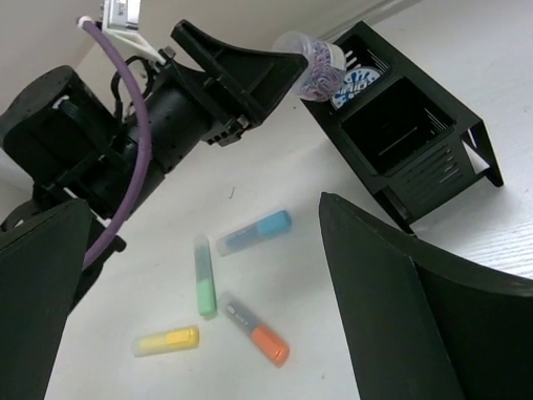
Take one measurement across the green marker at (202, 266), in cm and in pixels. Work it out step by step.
Physical size ≈ 12.1 cm
Opposite edges: (200, 236), (208, 318)
Size in pixels = √((208 - 200)² + (318 - 236)²) = 82 px
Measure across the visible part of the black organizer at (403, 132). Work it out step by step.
Physical size ≈ 20.4 cm
Opposite edges: (337, 41), (455, 195)
Size in pixels = √((455 - 337)² + (195 - 41)²) = 194 px
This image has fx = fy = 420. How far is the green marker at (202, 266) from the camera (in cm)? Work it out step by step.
Depth = focal length × physical size / size in pixels = 420 × 12.1 / 82 = 62.0 cm
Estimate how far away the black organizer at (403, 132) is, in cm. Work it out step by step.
Depth = focal length × physical size / size in pixels = 420 × 20.4 / 194 = 44.2 cm
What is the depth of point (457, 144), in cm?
35.7
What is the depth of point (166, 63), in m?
0.312
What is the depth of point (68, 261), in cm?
12.8
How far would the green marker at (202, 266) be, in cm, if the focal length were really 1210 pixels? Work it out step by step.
Depth = focal length × physical size / size in pixels = 1210 × 12.1 / 82 = 178.5 cm
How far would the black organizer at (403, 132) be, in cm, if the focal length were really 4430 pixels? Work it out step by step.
Depth = focal length × physical size / size in pixels = 4430 × 20.4 / 194 = 465.8 cm
